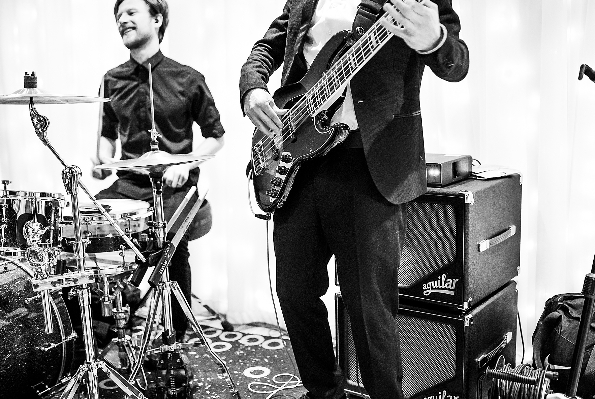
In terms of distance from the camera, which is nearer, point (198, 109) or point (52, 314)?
point (52, 314)

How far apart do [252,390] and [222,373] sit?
0.93 ft

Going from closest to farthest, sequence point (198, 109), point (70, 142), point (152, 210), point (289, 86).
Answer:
point (289, 86) → point (152, 210) → point (198, 109) → point (70, 142)

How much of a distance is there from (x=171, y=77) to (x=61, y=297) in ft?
3.91

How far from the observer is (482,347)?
7.05 feet

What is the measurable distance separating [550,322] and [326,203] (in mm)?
950

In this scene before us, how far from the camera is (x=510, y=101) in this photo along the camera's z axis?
2615 millimetres

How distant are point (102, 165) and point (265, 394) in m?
1.11

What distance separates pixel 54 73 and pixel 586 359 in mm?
3167

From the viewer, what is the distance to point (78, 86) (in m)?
3.55

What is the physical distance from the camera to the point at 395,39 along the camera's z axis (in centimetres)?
169

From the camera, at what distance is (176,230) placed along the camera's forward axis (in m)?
2.15

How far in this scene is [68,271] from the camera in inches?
75.3

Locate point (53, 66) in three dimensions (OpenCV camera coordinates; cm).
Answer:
(-148, -81, 361)

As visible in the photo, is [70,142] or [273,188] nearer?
[273,188]

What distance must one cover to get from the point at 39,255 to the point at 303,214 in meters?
0.88

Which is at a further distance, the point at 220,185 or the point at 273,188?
the point at 220,185

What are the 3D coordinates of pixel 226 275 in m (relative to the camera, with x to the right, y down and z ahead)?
(-0.40, 0.43, 3.40)

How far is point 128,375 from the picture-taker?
94.3 inches

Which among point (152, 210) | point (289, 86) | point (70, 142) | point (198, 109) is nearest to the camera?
point (289, 86)

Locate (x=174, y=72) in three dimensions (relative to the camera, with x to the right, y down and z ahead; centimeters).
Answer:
(-60, -62, 291)

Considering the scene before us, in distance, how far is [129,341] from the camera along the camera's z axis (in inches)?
90.6

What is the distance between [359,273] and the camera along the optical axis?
180cm
